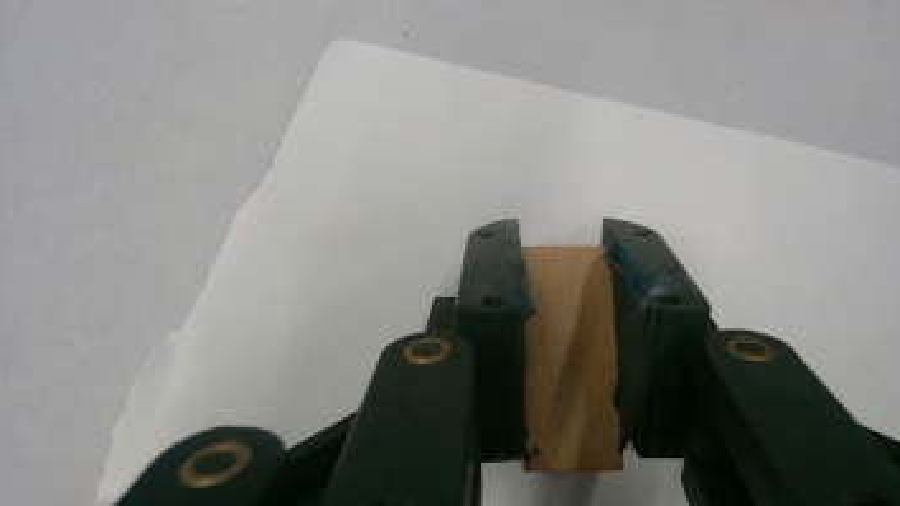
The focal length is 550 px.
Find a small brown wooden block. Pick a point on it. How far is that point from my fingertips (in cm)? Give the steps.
Where the fingertips would meet: pixel (556, 281), depth ≈ 10.8 cm
Small brown wooden block: pixel (570, 375), depth ≈ 9.4 cm
Ahead = object depth - fingertip depth = 9.4 - 10.8 = -1.4 cm
Right of the fingertips ≈ 0.2 cm
Down from the fingertips ≈ 1.6 cm
Total distance = √(ahead² + right² + down²) = √((-1.4)² + 0.2² + 1.6²) = 2.1 cm
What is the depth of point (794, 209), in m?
0.116
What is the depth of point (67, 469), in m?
0.104
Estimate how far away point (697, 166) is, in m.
0.118
